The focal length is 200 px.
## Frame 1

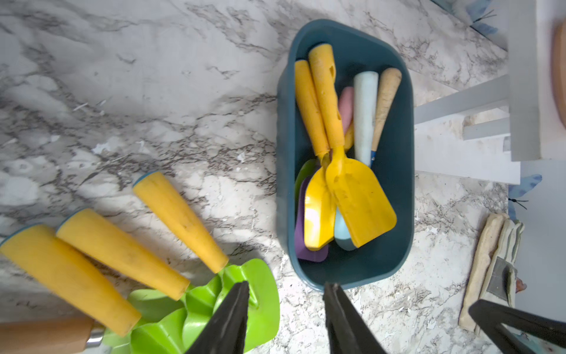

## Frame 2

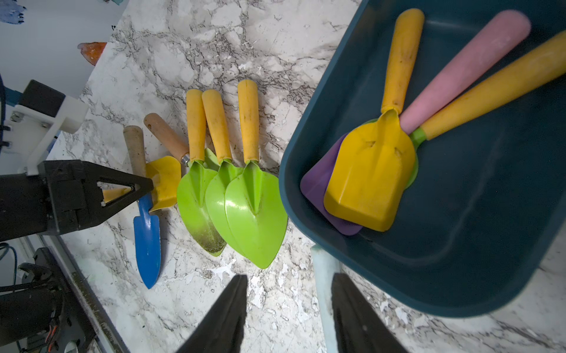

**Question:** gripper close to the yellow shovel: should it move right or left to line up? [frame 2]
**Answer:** right

